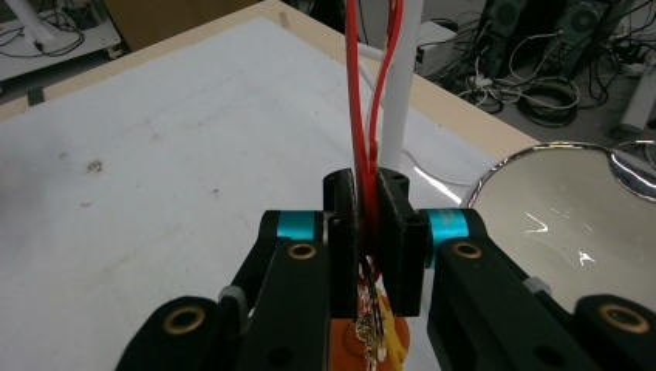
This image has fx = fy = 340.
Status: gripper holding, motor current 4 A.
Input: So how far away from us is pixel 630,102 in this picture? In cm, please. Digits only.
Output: 127.5
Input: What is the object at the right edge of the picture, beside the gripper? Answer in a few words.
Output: A shiny metal bowl
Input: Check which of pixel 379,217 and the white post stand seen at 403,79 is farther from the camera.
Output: white post stand seen at 403,79
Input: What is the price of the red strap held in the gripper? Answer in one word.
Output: Unknown
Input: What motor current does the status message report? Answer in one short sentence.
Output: The motor current is 4 A.
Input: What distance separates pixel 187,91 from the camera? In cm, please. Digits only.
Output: 46.1
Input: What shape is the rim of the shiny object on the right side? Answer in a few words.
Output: Round and curved
